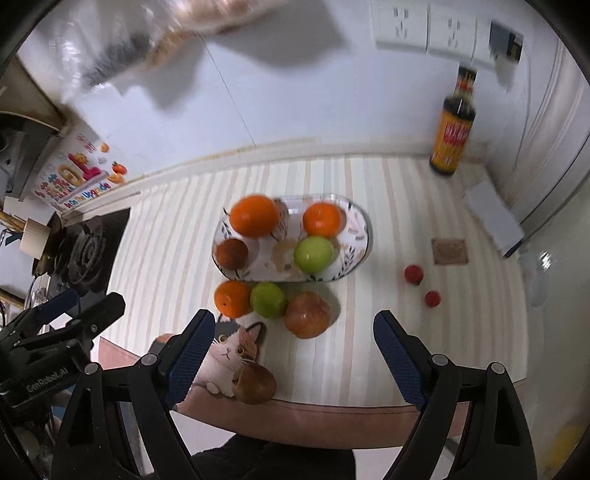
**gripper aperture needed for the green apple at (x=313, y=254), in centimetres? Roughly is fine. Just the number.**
6

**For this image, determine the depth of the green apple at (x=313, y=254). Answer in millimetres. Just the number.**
321

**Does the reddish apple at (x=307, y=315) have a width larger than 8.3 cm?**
No.

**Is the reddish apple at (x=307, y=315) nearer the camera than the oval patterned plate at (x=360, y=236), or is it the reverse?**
reddish apple

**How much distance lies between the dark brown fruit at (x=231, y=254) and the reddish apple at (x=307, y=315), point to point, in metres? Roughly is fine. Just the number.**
0.16

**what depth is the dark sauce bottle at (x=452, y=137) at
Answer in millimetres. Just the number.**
291

